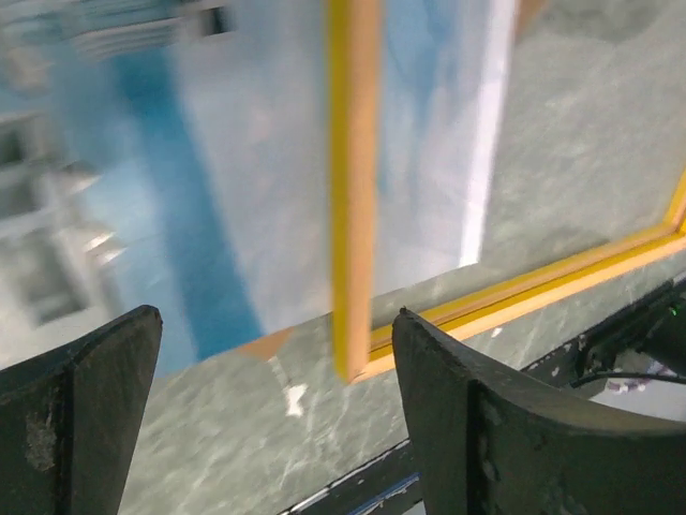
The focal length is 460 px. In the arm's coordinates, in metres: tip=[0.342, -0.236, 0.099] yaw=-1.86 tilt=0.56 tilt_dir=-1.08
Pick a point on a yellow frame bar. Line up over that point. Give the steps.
Yellow frame bar: at (488, 308)
Spot straight below the gripper: (207, 216)
Error right in the picture ≈ 0.192 m
Error up in the picture ≈ -0.099 m
Picture right, in the arm's axes = (cos(yaw), sin(yaw)) = (cos(-1.86), sin(-1.86)) = (-0.285, -0.958)
Picture up, in the arm's axes = (-sin(yaw), cos(yaw)) = (0.958, -0.285)
Move = error right · picture right + error up · picture up = 0.192 · (-0.285, -0.958) + (-0.099) · (0.958, -0.285) = (-0.150, -0.156) m
New position = tip + move = (0.342, -0.236) + (-0.150, -0.156) = (0.192, -0.392) m
Length of the move = √((-0.150)² + (-0.156)²) = 0.216 m
Lined up before moving (within 0.02 m)? 0.216 ≥ 0.02, so no
